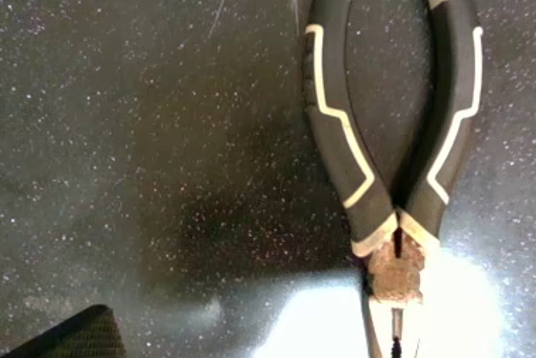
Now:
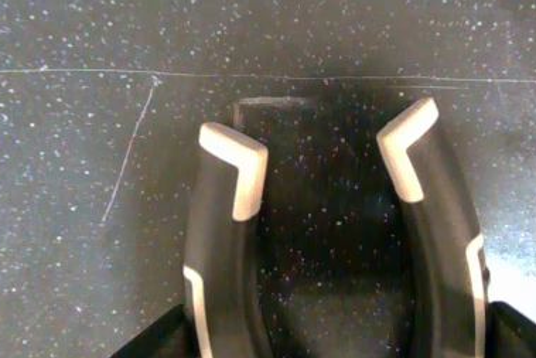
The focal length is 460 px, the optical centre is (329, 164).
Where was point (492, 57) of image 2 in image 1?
out of view
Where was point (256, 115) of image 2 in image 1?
out of view
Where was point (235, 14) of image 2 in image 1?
out of view
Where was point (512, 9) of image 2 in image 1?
out of view
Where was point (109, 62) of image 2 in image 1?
out of view
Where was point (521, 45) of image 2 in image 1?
out of view
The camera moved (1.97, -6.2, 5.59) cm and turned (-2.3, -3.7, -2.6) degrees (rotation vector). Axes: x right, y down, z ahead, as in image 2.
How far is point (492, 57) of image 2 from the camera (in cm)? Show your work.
In image 1: out of view, so can't triangulate
Depth ~ 9.4 cm
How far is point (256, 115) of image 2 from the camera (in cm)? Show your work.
In image 1: out of view, so can't triangulate
Depth ~ 9.2 cm
